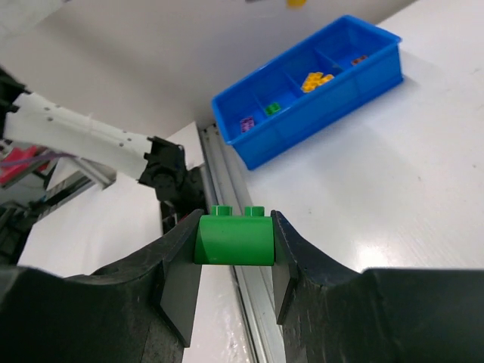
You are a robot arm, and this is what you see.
[request] The tray located at (317, 113) from the green lego located at (234, 239), distance? Measure in inches.
[reply] 18.1 inches
[request] which of the tray and the green lego does the camera see from farther away
[reply] the tray
[request] wondering how long the tray is
Measure in inches.
[reply] 13.5 inches
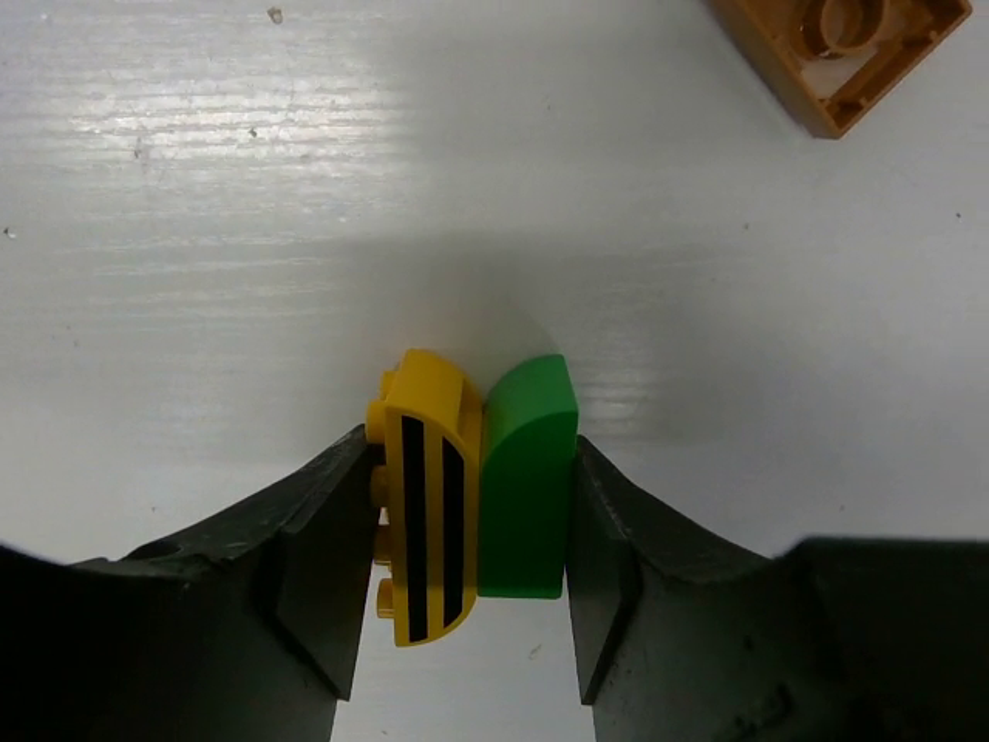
[request] The brown-orange brick located at (842, 47) from the green brick located at (523, 479), distance? Measure in inches.
[reply] 4.2 inches
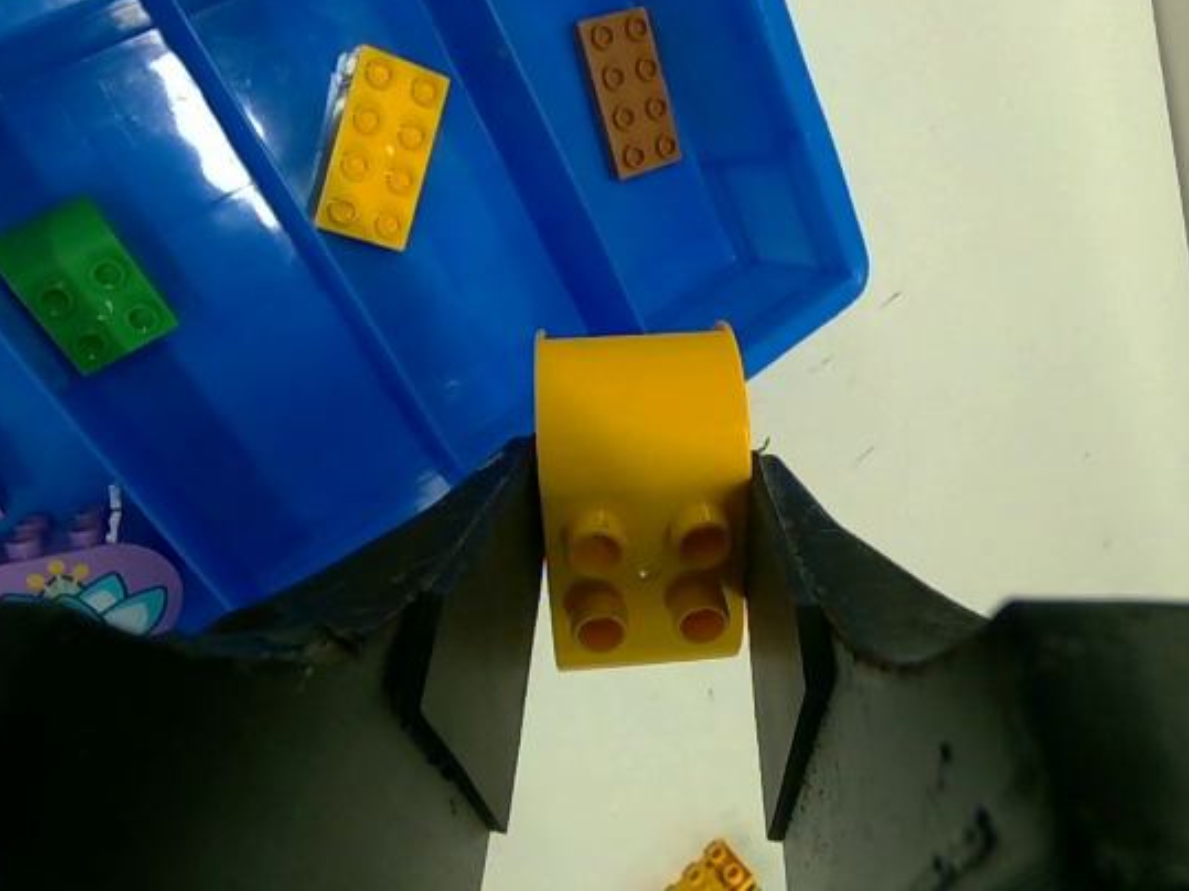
[request] The yellow lego located at (640, 495) from the blue tray located at (239, 340), distance? Measure in inches.
[reply] 9.1 inches
